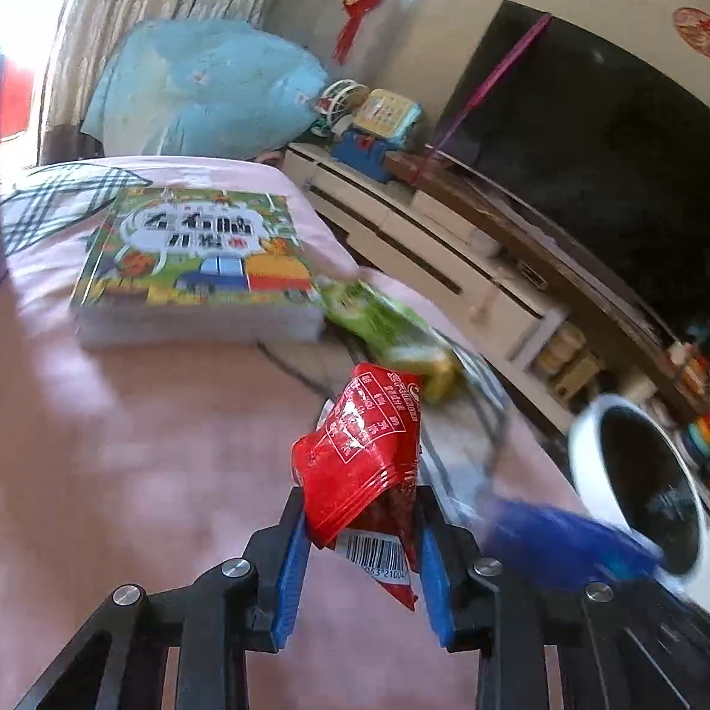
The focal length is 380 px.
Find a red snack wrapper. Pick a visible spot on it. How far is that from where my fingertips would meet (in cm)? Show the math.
Where the fingertips would meet: pixel (362, 501), depth: about 13.1 cm
Red snack wrapper: pixel (355, 469), depth: about 10.1 cm
Forward = object depth - fingertip depth = 10.1 - 13.1 = -3.0 cm
Right of the fingertips: about -0.2 cm
Down from the fingertips: about -1.7 cm
Straight-line distance = sqrt(forward^2 + right^2 + down^2) = sqrt((-3.0)^2 + (-0.2)^2 + (-1.7)^2) = 3.5 cm
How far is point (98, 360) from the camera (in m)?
0.166
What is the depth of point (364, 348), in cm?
23.3
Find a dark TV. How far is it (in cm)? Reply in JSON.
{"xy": [628, 168], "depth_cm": 71.9}
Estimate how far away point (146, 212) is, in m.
0.219
